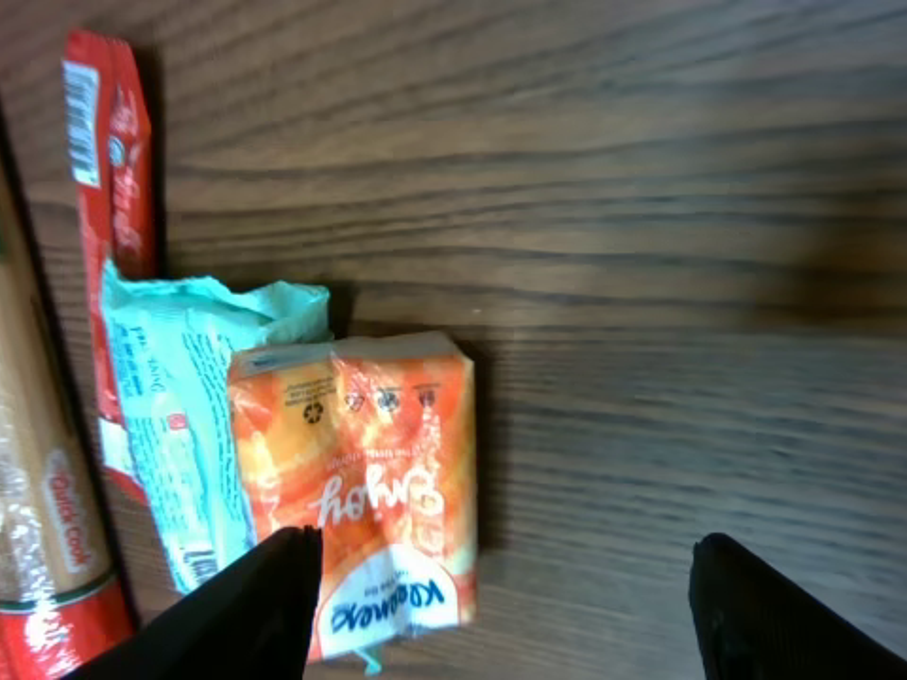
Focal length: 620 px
Q: How far are the gripper fingertips from the pouch? [cm]
A: I estimate 5.7cm.
Q: What side-to-side motion aligns the claw with the packet? [cm]
A: For the packet: 9.5cm left.
Q: Determine the axial distance between the fingertips and the stick. [cm]
A: Approximately 10.7cm.
Q: Give the up/down error between the gripper's forward axis and the stick, measured in the wrist camera view. [cm]
A: 4.2cm up.
